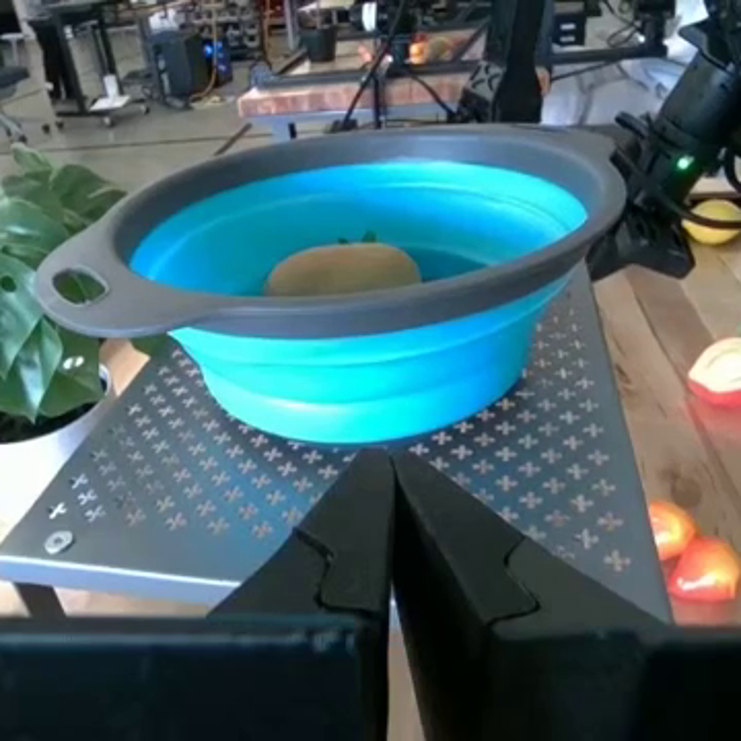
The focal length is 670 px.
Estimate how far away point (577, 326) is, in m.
0.309
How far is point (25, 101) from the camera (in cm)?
479.9
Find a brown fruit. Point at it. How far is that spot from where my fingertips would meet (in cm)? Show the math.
Where the fingertips would meet: at (387, 493), depth ≈ 11.0 cm
Brown fruit: at (342, 268), depth ≈ 27.5 cm
Forward = object depth − fingertip depth = 27.5 − 11.0 = 16.5 cm
Right of the fingertips ≈ -0.3 cm
Down from the fingertips ≈ -6.4 cm
Total distance = √(forward² + right² + down²) = √(16.5² + (-0.3)² + (-6.4)²) = 17.7 cm
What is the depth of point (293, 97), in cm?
177.8
